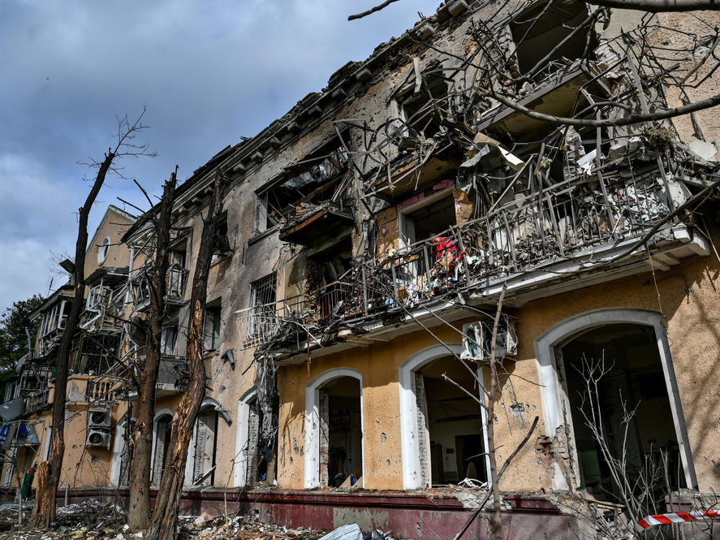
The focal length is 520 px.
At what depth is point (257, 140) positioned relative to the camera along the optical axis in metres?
16.9

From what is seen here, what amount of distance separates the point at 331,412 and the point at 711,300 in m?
11.1

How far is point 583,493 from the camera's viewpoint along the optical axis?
7.59m

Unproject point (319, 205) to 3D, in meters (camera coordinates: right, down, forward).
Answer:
(-0.99, -1.57, 12.83)

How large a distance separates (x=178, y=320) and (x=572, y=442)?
1353 centimetres

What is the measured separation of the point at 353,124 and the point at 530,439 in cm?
842

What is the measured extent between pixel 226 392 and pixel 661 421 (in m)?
10.7

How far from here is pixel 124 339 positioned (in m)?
20.1

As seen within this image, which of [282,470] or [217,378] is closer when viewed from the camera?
[282,470]

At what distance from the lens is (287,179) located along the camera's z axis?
15361mm

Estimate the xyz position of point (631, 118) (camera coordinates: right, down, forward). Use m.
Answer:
(1.36, -0.75, 2.58)

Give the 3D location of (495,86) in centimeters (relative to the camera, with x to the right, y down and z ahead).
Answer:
(284, -385, 1090)

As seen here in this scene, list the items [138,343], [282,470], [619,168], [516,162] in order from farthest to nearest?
[138,343]
[282,470]
[516,162]
[619,168]

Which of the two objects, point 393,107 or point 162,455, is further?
point 162,455

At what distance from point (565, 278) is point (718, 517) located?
3.38 metres

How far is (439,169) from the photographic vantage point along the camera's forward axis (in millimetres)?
10972

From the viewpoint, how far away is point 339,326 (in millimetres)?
10579

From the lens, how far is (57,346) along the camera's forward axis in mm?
23591

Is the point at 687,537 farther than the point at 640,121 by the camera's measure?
Yes

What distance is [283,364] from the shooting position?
12.8 meters

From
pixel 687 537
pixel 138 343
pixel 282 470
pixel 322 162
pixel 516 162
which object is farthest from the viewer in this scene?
pixel 138 343

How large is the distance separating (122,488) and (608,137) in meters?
16.1

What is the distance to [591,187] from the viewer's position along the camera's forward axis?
7.77 meters
